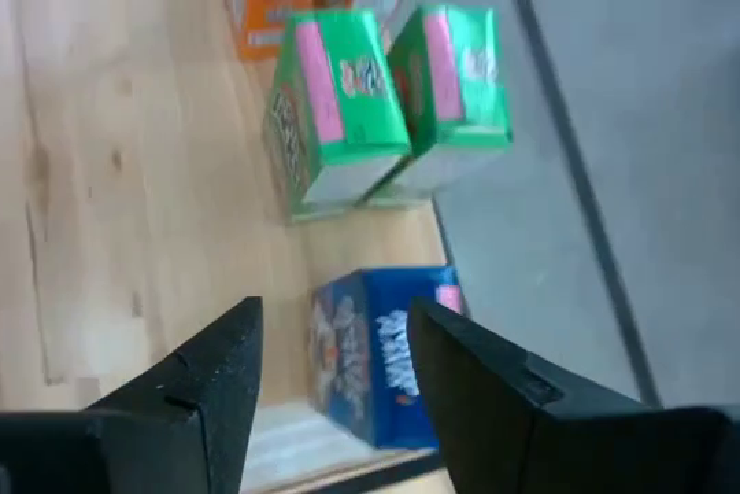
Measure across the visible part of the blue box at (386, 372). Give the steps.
Physical size ≈ 7.0 cm
Edges: (386, 268), (386, 449)
Apparent size = 449 − 268 = 181 px
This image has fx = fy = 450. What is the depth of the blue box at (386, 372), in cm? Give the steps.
Depth = focal length × physical size ÷ apparent size = 450 × 7.0 ÷ 181 = 17.4 cm
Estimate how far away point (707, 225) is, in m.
1.635
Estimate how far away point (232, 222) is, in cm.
29.7
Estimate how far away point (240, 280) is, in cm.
29.0
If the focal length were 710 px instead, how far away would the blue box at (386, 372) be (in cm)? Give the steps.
Depth = focal length × physical size ÷ apparent size = 710 × 7.0 ÷ 181 = 27.5 cm
